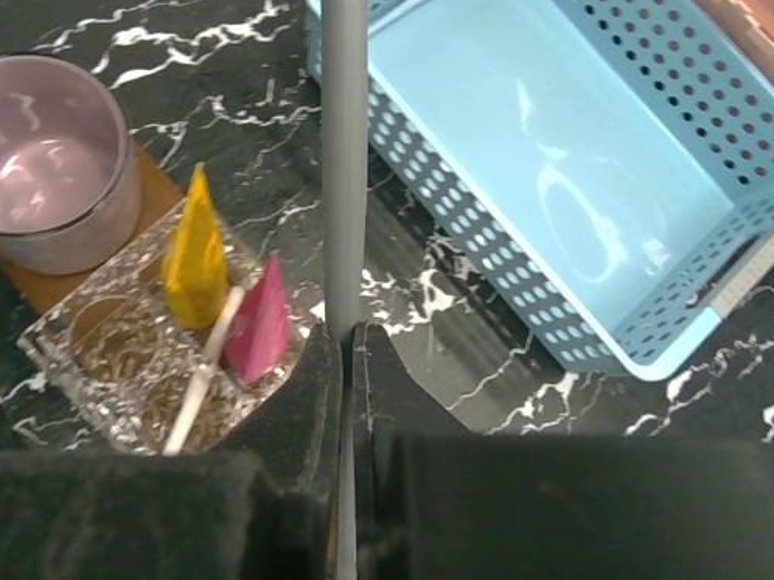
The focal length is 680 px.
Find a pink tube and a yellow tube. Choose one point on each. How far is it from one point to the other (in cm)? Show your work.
Pink tube: at (260, 319), depth: about 23.7 cm
Yellow tube: at (196, 257), depth: about 24.8 cm
Offset across the image: about 3.3 cm
Depth offset = 24.8 - 23.7 = 1.1 cm
Straight-line distance = sqrt(offset across the image^2 + depth offset^2) = sqrt(3.3^2 + 1.1^2) = 3.5 cm
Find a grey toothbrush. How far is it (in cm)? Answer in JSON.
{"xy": [344, 103], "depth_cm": 13.1}
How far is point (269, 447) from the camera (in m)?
0.080
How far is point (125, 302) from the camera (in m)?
0.292
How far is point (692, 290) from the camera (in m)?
0.411
